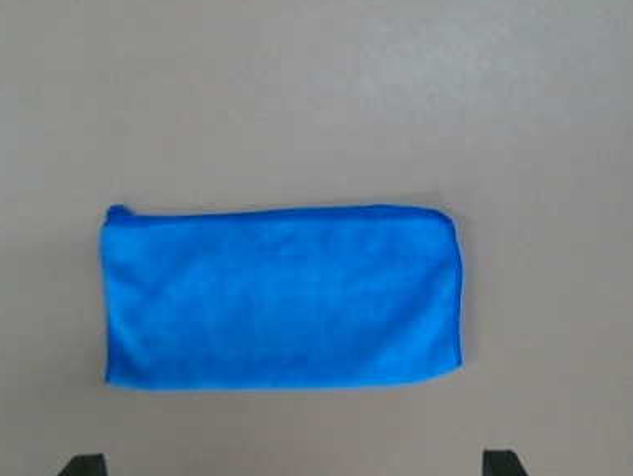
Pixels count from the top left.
<question>need distance the towel at <281, 300> to the point at <538, 259>
(Unit: centimetres) Roughly is fine. Leave out the unit. Don't guess: give 'not visible' if it isn't shown.</question>
<answer>21</answer>
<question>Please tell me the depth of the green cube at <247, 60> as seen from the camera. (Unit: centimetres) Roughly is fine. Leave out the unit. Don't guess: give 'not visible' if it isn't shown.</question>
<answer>not visible</answer>
<question>Give me the range from the camera to the point at <262, 270>. (Unit: centimetres) Roughly is fine. Leave out the unit.</question>
<answer>52</answer>
